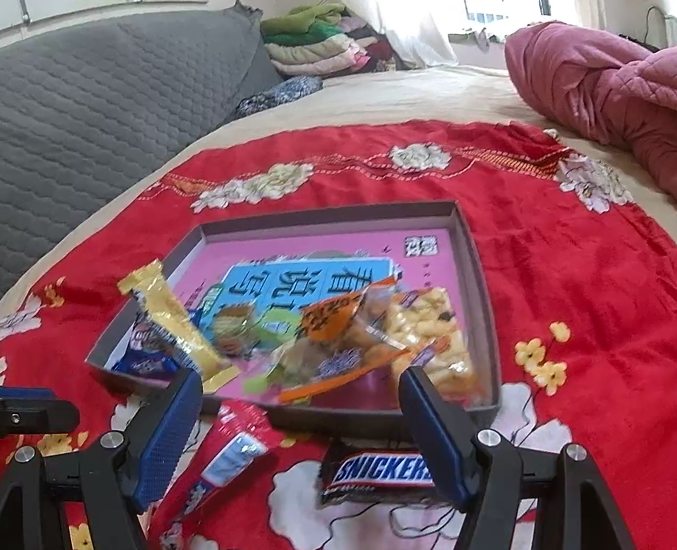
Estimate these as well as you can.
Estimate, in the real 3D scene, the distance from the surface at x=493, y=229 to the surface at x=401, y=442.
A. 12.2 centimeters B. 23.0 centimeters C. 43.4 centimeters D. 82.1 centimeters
B
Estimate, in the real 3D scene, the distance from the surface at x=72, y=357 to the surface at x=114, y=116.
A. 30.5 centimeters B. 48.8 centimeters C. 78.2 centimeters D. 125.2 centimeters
C
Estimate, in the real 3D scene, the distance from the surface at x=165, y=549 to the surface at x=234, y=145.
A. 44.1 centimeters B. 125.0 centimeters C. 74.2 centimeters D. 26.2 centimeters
C
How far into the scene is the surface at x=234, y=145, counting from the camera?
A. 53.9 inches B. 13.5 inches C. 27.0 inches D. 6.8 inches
C
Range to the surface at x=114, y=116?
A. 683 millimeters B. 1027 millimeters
A
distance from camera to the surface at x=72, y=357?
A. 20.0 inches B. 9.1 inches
B
